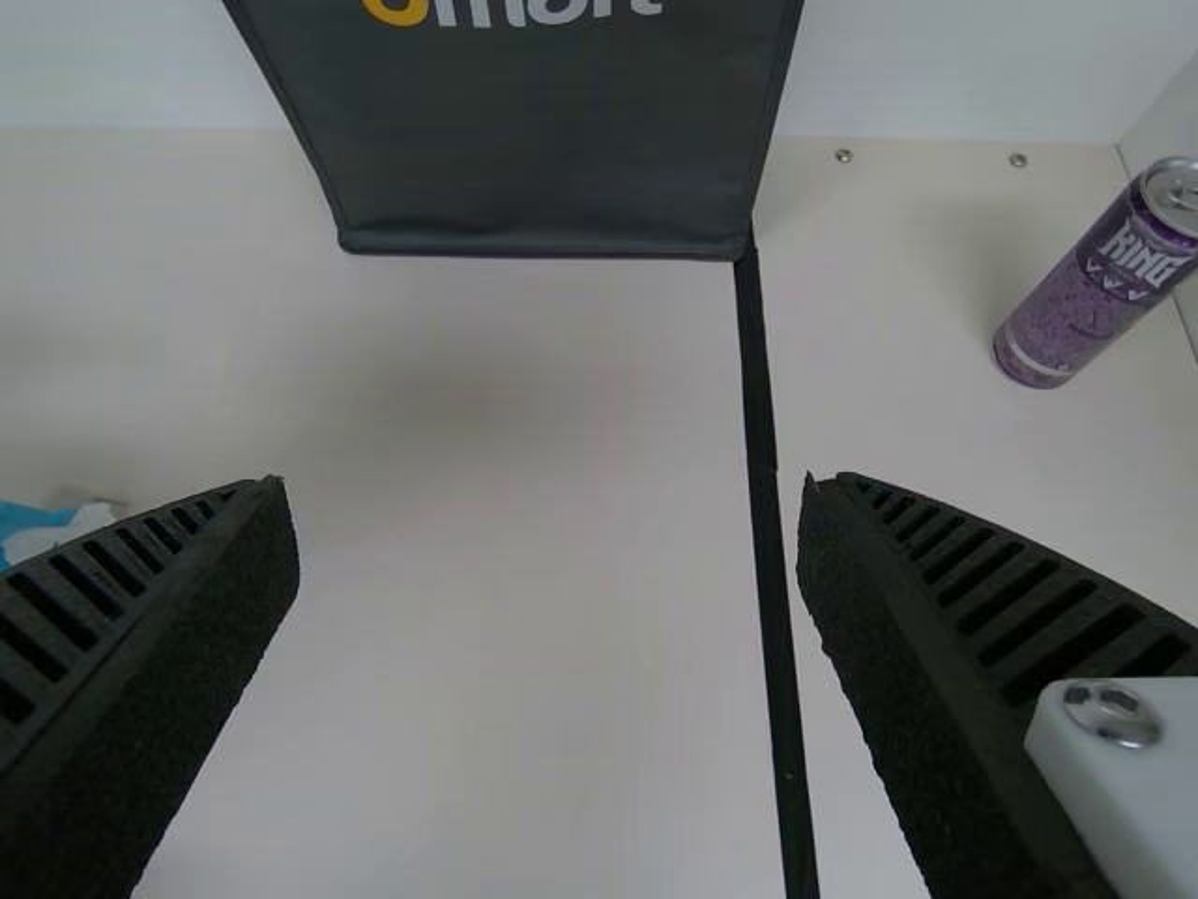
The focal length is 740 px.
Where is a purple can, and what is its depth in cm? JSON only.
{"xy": [1137, 253], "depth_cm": 38.4}
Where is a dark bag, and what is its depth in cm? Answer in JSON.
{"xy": [463, 126], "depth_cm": 44.1}
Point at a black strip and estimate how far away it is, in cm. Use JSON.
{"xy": [796, 832], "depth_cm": 38.7}
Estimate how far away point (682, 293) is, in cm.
52.9
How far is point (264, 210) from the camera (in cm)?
55.6
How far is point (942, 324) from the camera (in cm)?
52.3
